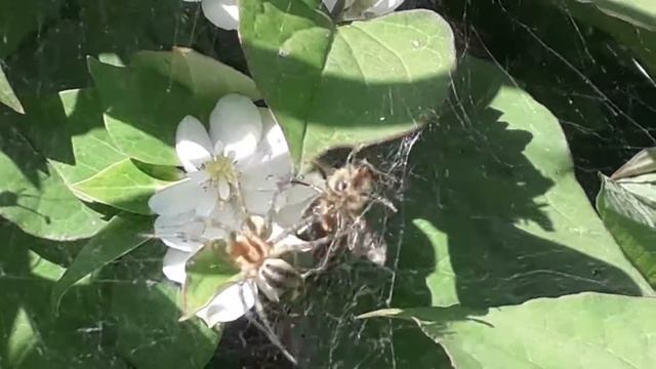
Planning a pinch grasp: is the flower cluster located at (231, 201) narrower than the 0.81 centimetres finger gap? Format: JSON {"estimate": false}
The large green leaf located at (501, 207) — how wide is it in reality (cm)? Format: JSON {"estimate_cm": 3.2}
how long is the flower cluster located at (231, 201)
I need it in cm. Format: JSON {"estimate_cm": 2.8}
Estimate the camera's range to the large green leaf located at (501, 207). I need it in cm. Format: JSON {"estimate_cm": 24.1}
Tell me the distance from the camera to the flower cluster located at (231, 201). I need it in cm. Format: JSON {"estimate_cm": 21.7}
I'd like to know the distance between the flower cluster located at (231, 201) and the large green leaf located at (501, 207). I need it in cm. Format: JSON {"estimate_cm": 4.3}
